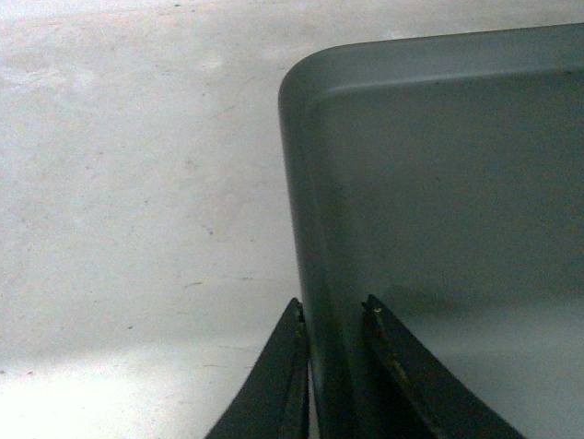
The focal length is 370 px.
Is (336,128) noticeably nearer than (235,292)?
No

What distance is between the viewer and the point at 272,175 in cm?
13.9

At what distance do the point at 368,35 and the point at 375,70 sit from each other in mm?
55

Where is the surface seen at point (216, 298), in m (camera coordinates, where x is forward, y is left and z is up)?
(0.111, 0.023, -0.024)

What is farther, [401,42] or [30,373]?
[401,42]

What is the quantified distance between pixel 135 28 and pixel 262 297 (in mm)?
179

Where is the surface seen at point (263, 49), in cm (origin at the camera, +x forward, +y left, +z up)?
(19.2, 1.5, 8.7)

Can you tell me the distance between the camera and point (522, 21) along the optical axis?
0.20 m

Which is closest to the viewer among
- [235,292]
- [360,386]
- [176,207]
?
[360,386]

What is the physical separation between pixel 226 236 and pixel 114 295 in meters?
0.04

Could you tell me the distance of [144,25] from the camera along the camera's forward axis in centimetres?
20.8

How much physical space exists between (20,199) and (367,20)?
18.7 cm

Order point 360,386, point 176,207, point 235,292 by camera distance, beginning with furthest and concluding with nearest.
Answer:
1. point 176,207
2. point 235,292
3. point 360,386

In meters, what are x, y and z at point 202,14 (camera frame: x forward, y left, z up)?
(0.213, 0.051, 0.117)

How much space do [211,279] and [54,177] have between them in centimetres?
8.1

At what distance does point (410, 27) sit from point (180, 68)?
0.403 ft

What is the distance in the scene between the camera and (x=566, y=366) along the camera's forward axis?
9.0 centimetres

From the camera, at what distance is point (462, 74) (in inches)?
6.20

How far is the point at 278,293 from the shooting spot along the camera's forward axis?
110 mm

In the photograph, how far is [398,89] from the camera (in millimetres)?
156

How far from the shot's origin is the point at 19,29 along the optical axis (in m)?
0.21

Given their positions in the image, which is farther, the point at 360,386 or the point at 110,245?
the point at 110,245

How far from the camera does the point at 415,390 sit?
6.6 cm
